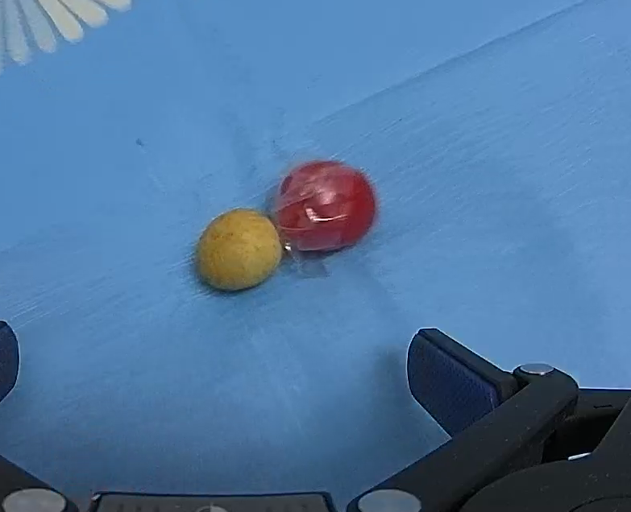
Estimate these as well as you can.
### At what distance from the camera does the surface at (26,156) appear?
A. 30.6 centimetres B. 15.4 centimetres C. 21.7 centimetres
C. 21.7 centimetres

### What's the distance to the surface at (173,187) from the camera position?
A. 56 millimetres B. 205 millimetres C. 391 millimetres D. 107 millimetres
B. 205 millimetres

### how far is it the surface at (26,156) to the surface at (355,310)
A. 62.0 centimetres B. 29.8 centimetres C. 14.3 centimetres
C. 14.3 centimetres

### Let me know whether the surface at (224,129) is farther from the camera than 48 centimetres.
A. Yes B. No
B. No

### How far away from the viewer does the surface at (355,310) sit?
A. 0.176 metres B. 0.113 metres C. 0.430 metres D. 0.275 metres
A. 0.176 metres

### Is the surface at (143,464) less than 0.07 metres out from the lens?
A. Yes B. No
B. No

